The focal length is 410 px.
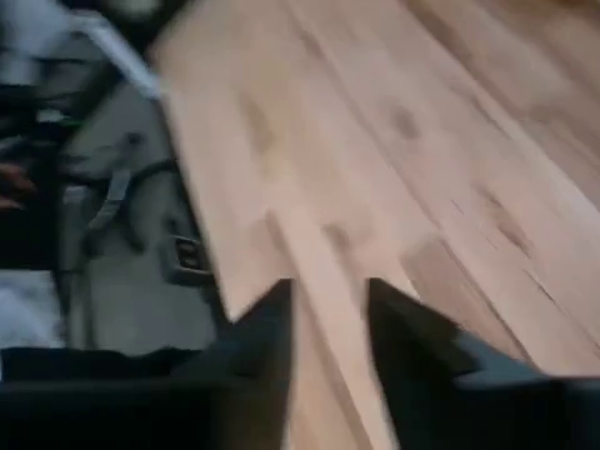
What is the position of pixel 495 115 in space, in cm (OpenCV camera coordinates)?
(15.4, -8.6, 32.1)

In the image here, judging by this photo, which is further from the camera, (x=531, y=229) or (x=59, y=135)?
(x=59, y=135)

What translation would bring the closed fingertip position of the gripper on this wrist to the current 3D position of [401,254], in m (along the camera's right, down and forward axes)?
(0.074, 0.005, 0.225)

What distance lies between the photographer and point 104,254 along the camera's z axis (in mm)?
2081

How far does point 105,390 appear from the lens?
0.118 feet

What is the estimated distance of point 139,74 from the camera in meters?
0.61

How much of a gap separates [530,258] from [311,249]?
181mm

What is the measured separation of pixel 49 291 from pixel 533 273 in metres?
2.25

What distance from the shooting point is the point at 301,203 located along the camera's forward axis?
1.331ft

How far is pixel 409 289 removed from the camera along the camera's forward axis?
324mm

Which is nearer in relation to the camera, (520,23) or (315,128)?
(520,23)

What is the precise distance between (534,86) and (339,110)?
172 millimetres

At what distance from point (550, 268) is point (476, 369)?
255 millimetres

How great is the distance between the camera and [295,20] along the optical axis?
1.585ft

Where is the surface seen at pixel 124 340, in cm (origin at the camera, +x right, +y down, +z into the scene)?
(-79.2, 52.2, 182.5)

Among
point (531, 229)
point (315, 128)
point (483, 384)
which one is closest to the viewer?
point (483, 384)

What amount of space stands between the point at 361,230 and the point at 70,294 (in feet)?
7.30

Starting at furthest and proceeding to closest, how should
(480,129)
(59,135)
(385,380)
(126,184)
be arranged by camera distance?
(126,184), (59,135), (480,129), (385,380)

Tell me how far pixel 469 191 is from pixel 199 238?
0.30 m

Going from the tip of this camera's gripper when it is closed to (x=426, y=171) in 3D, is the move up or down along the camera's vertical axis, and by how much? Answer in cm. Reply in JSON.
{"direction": "up", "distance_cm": 6.3}

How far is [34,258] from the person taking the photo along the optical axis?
2033 mm

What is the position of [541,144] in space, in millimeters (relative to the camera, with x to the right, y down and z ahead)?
(176, -59, 296)

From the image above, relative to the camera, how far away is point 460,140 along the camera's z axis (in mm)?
331

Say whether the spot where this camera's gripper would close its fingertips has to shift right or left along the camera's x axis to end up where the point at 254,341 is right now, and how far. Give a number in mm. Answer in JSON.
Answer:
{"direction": "left", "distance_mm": 18}

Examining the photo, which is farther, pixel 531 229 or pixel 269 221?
pixel 269 221

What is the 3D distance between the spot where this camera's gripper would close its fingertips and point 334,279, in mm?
256

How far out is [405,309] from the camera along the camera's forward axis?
85 mm
